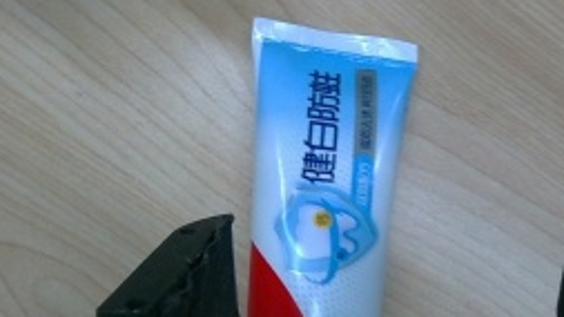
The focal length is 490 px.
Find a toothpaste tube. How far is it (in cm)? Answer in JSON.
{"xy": [335, 77], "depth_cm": 16.6}
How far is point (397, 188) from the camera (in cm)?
17.5
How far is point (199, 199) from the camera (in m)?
0.169
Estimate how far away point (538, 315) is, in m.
0.175
